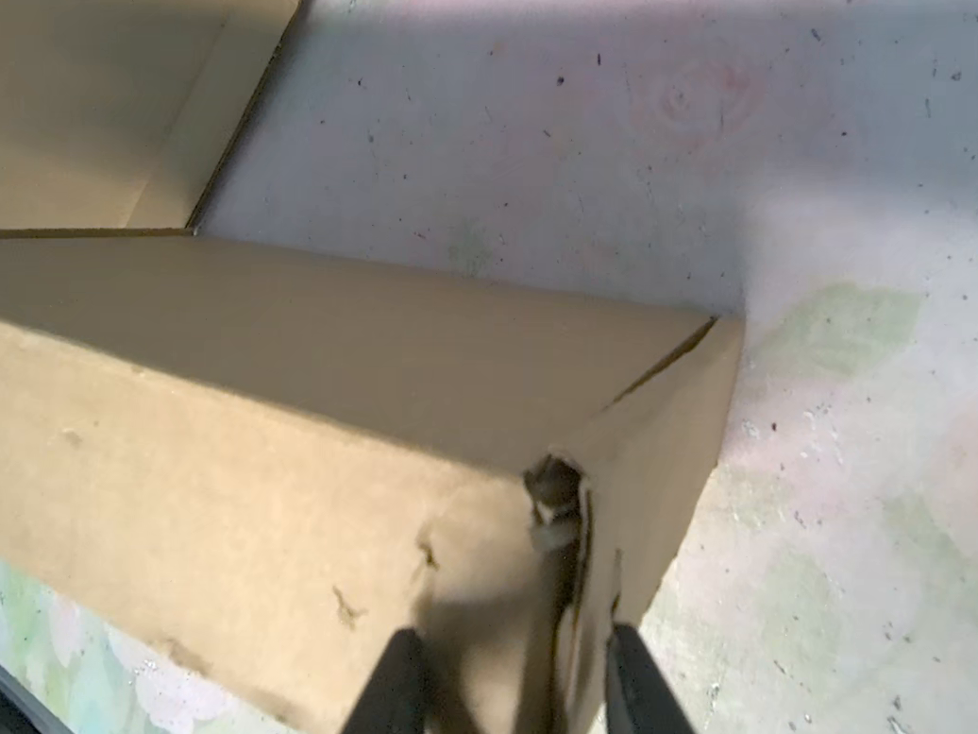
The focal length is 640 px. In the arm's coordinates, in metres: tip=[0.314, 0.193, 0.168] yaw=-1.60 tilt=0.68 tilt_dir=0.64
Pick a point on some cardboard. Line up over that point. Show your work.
Cardboard: pixel (288, 452)
Going straight down, the gripper lands at: (501, 662)
Offset right in the picture: about -0.033 m
Offset up in the picture: about 0.028 m
Picture right, in the arm's axes = (cos(yaw), sin(yaw)) = (cos(-1.60), sin(-1.60)) = (-0.029, -1.000)
Picture up, in the arm's axes = (-sin(yaw), cos(yaw)) = (1.000, -0.029)
Move = offset right * picture right + offset up * picture up = -0.033 * (-0.029, -1.000) + 0.028 * (1.000, -0.029) = (0.029, 0.032) m
Goal = tip + move = (0.314, 0.193) + (0.029, 0.032) = (0.343, 0.225) m
Length of the move = sqrt(0.029^2 + 0.032^2) = 0.043 m
Lined up already (within 0.02 m)? 0.043 >= 0.02, so no
